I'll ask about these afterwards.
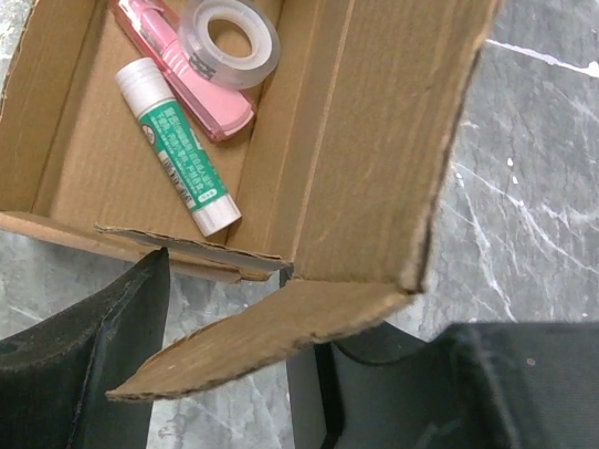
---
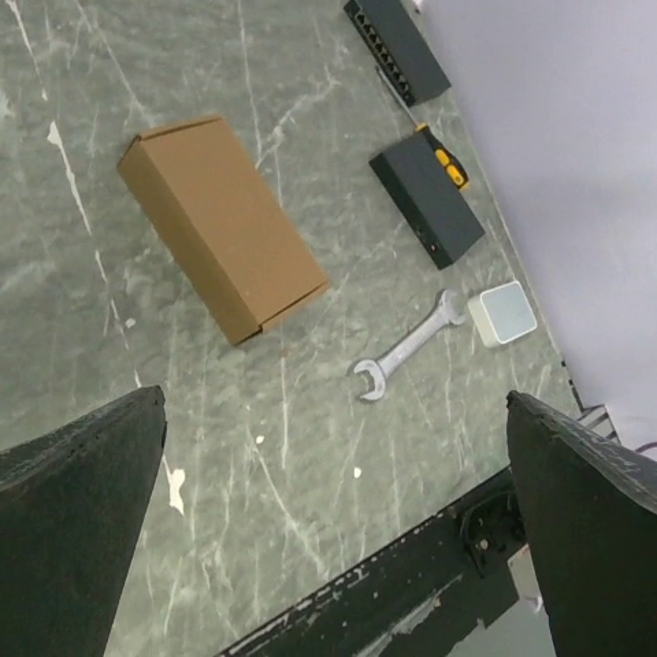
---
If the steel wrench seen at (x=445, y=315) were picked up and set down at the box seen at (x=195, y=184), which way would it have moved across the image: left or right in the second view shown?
left
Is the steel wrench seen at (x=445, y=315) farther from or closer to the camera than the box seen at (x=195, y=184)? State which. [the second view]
farther
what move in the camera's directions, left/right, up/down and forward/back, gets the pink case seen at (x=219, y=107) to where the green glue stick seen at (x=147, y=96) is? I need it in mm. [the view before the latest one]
left 31, up 2 and back 12
